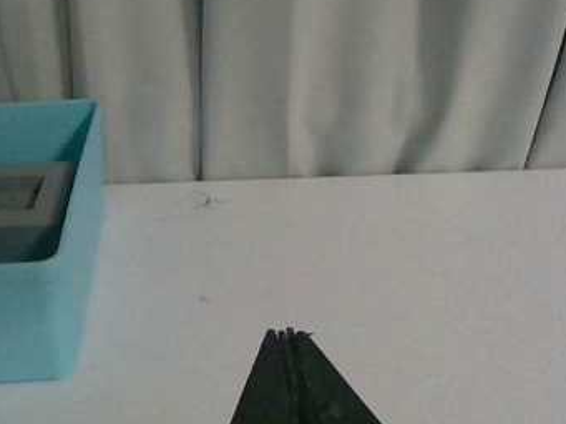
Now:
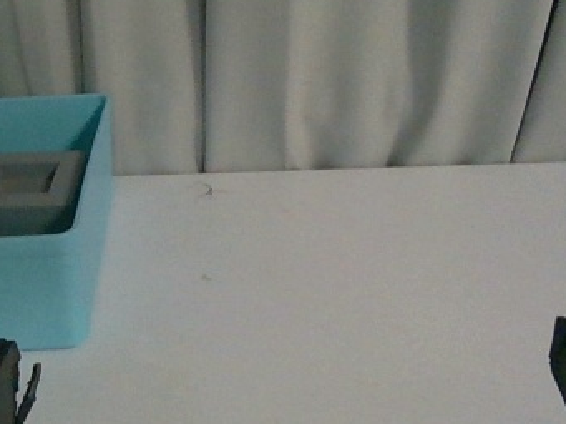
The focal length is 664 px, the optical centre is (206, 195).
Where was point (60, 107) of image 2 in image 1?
[47, 114]
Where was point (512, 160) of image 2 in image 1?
[527, 166]
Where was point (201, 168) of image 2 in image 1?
[198, 176]
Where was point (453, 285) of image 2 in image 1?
[469, 305]
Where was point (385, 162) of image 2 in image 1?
[393, 169]
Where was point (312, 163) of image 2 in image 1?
[316, 171]
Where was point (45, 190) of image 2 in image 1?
[30, 207]
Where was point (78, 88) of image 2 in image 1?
[67, 93]
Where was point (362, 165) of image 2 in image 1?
[369, 172]
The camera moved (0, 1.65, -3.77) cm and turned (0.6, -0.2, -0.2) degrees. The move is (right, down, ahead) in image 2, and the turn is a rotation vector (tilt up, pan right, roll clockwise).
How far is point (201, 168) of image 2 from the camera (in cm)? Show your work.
In image 1: (198, 176)
Lens distortion: small
Without the rotation = (198, 176) rotated by (-0.6, 0.2, 0.2) degrees = (200, 183)
Parallax in y = 183 - 168 = 15 px
Pixels from centre = 183 - 195 = -12 px
Depth = (focal length * move down - pixels from centre * move ahead) / parallax = (664 * 1.65 - (-12) * (-3.77)) / 15 = (1095.6 - 45.24) / 15 = 1050.36 / 15 = 70.0 cm
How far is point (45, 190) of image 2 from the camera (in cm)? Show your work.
In image 1: (30, 207)
Lens distortion: small
Without the rotation = (30, 207) rotated by (-0.6, 0.2, 0.2) degrees = (32, 213)
Parallax in y = 213 - 190 = 23 px
Pixels from centre = 213 - 195 = 18 px
Depth = (focal length * move down - pixels from centre * move ahead) / parallax = (664 * 1.65 - 18 * (-3.77)) / 23 = (1095.6 - (-67.86)) / 23 = 1163.46 / 23 = 50.6 cm
